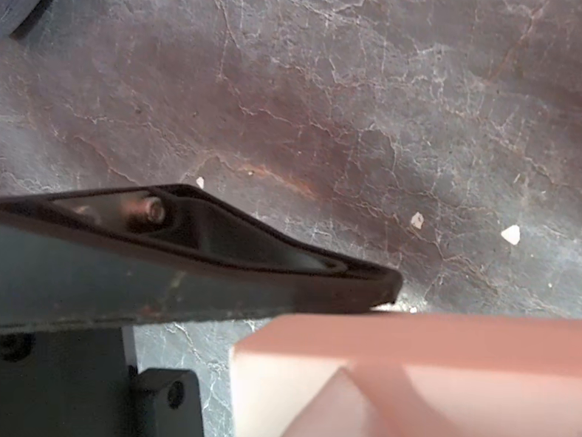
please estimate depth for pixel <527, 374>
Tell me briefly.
Pixel <527, 374> sits about 6.6cm away.
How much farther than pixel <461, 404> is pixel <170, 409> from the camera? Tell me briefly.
About 9.0cm.
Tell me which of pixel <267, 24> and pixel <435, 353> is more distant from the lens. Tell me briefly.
I think pixel <267, 24>.
